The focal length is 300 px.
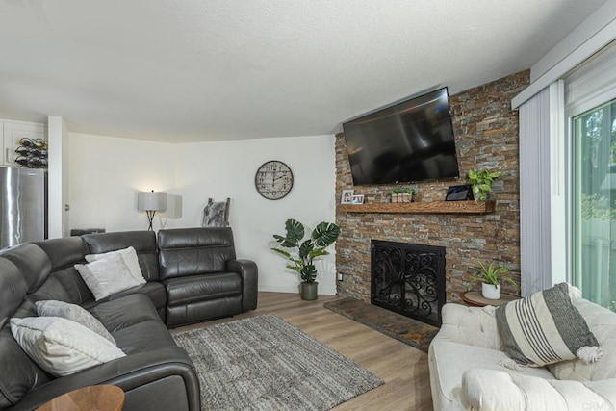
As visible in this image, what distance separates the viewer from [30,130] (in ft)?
12.7

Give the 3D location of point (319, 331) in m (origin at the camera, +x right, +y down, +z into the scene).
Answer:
(0.11, 1.27, 2.99)

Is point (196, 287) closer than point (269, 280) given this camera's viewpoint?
Yes

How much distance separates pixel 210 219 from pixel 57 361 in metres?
3.60

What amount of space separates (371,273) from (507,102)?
2374mm

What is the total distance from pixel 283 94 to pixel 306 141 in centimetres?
164

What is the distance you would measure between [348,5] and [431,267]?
2.55m

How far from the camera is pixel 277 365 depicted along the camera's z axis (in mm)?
2303

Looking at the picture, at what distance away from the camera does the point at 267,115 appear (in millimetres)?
3598

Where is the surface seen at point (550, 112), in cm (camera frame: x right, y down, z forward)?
(173, -67, 211)

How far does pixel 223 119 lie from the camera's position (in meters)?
3.79

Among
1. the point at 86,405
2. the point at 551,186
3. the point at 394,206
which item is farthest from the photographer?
the point at 394,206

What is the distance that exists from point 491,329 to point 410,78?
2053mm

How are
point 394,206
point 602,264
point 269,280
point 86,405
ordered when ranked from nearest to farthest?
1. point 86,405
2. point 602,264
3. point 394,206
4. point 269,280

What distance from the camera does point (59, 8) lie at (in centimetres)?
166

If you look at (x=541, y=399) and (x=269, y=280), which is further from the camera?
(x=269, y=280)

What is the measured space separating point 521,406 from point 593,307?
0.86 meters

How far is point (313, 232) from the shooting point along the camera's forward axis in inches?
165

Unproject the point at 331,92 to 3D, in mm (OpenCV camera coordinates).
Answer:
(234, -1115, 2926)

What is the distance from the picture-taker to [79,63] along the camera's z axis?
229 cm

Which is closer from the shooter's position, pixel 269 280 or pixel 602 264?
pixel 602 264

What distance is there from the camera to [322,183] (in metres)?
4.52

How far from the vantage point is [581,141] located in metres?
2.00
